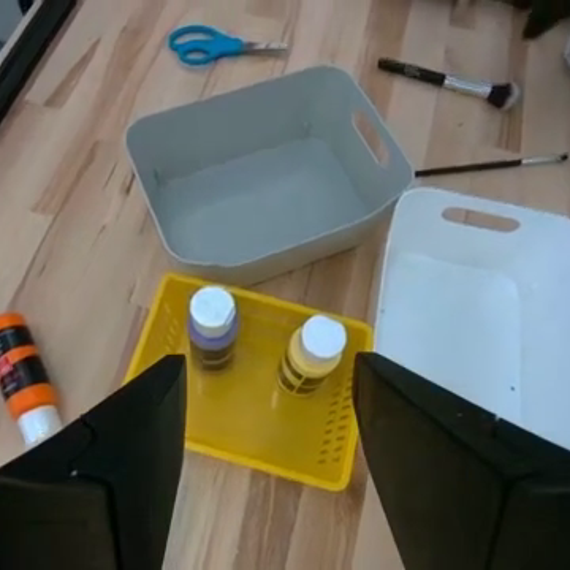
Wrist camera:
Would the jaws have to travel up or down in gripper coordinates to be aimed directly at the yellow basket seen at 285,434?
down
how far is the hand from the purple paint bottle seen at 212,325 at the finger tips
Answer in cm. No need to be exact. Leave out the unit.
20
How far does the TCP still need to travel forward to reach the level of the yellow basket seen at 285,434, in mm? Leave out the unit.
222
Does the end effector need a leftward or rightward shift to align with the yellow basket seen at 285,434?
right
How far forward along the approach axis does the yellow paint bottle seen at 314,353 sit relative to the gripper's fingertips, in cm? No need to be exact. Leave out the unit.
17
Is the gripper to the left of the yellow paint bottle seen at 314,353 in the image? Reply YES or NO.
YES.
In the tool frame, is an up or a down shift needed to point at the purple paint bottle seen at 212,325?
down
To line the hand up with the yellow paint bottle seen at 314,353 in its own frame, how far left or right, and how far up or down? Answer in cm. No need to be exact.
right by 4; down by 8
